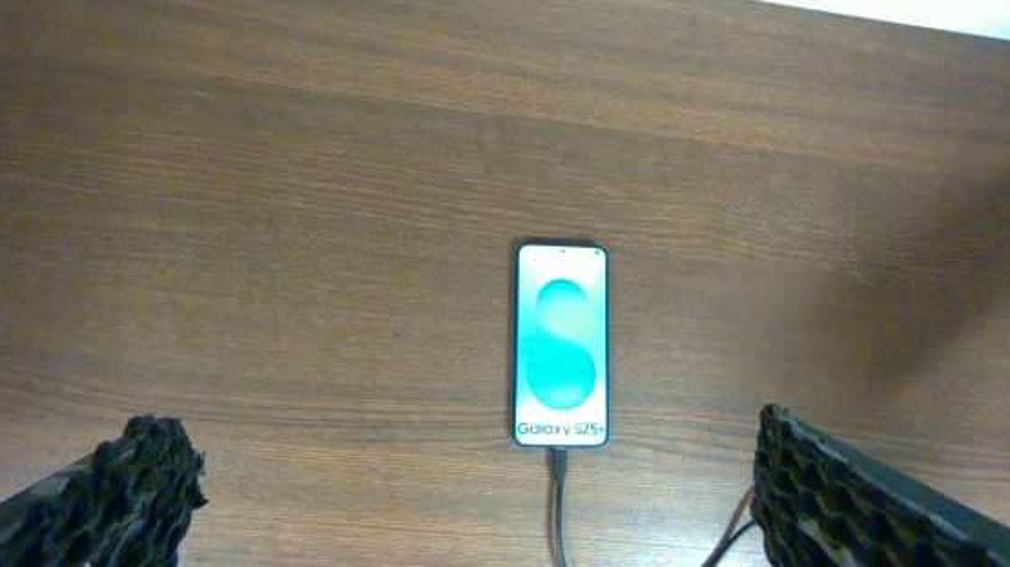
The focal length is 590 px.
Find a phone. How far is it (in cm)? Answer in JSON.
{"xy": [560, 268], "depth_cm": 48.3}
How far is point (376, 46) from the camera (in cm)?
50.4
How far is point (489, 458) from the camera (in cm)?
45.8
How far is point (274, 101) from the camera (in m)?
0.485
